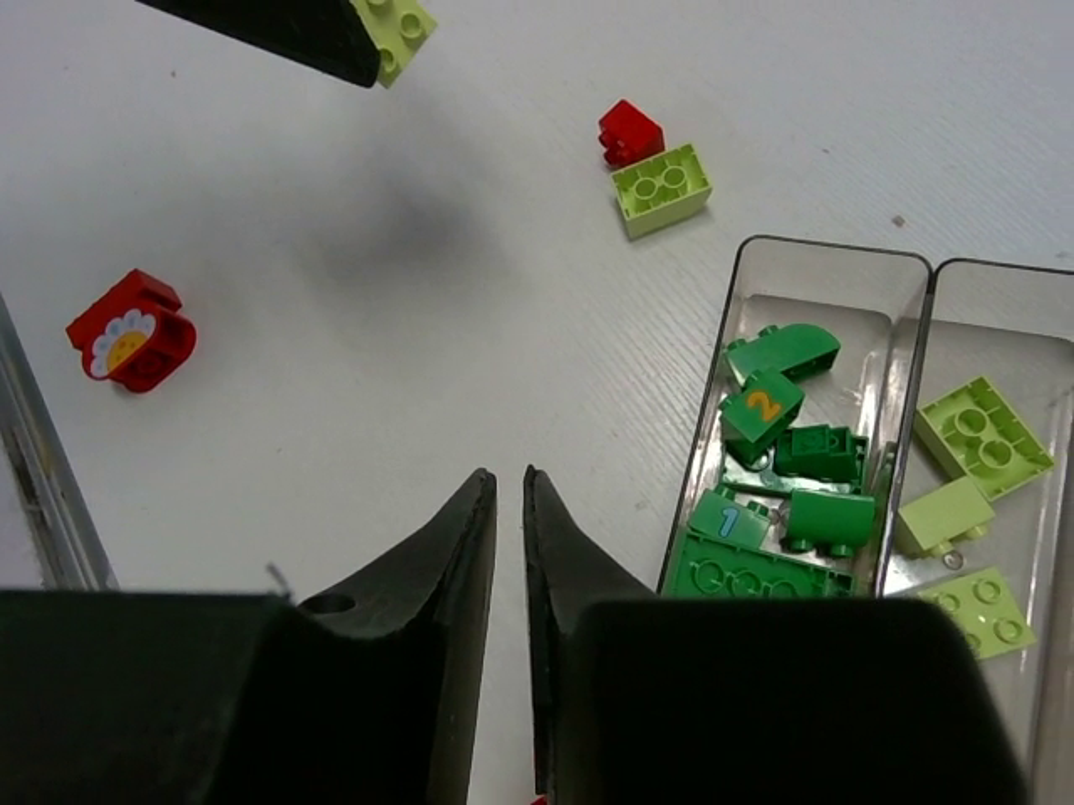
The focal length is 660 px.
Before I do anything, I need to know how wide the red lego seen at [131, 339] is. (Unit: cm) approx. 7.3 centimeters
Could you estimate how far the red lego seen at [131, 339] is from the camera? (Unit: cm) approx. 41.0 centimeters
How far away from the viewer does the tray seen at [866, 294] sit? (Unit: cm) approx. 30.9 centimeters
